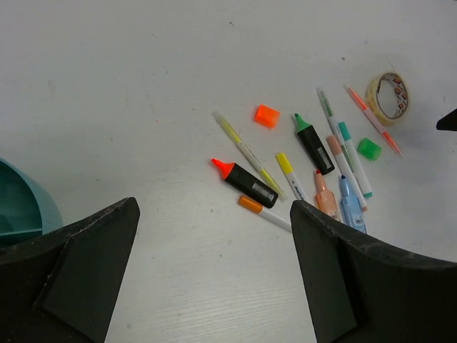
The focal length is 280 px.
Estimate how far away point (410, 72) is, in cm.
53.0
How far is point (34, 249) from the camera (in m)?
0.082
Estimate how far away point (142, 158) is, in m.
0.343
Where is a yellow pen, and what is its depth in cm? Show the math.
Pixel: (218, 116)
Opposite edges: (214, 111), (284, 199)
Apparent span = sqrt((284 - 214)^2 + (199 - 111)^2) = 112 px
Actual span ≈ 15.3 cm
Distance = focal length * actual span / apparent span = 280 * 15.3 / 112 = 38.2 cm
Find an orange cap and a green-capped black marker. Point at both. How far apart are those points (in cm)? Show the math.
Orange cap: pixel (267, 116), depth ≈ 39.7 cm
Green-capped black marker: pixel (307, 133), depth ≈ 40.5 cm
Offset in the image plane ≈ 6.4 cm
Depth offset = 40.5 - 39.7 = 0.8 cm
Total distance = sqrt(offset in the image plane^2 + depth offset^2) = sqrt(6.4^2 + 0.8^2) = 6.4 cm
